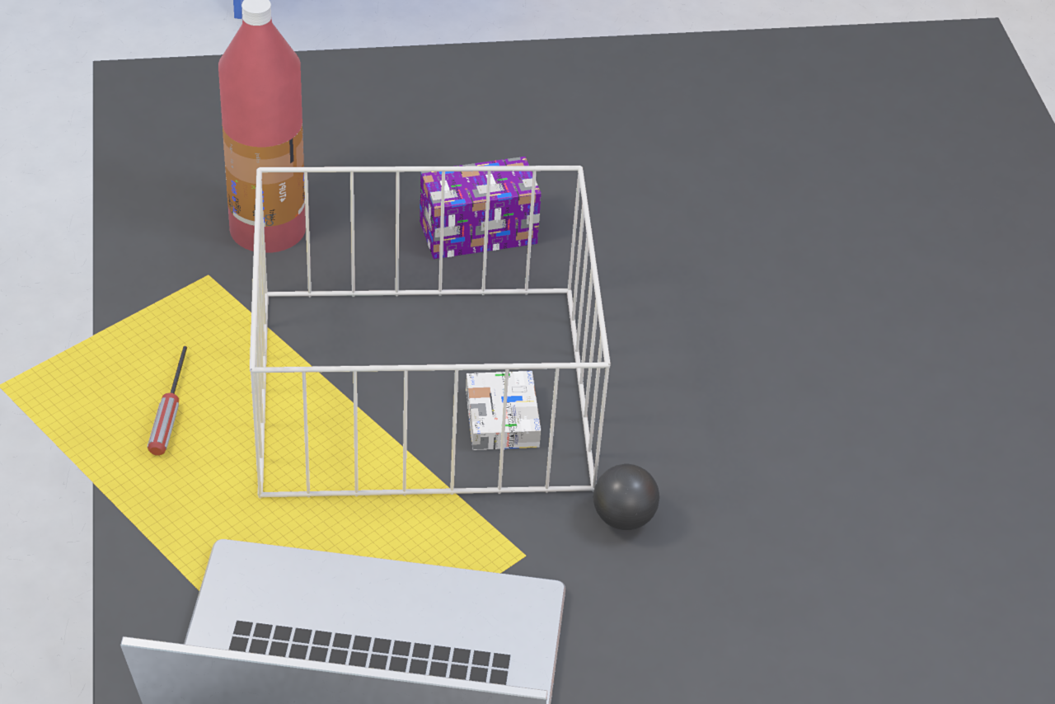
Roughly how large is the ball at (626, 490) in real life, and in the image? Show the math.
True span ≈ 6.5 cm
Edge pixels: (626, 464), (626, 529)
Span in the image = 529 − 464 = 65 px
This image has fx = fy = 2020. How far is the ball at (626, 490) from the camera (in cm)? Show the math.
Depth = focal length × true span / span in the image = 2020 × 6.5 / 65 = 202.0 cm
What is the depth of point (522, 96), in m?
2.54
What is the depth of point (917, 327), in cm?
227.8
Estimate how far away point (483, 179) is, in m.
2.30
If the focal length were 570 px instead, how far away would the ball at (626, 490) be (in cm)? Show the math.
Depth = focal length × true span / span in the image = 570 × 6.5 / 65 = 57.0 cm
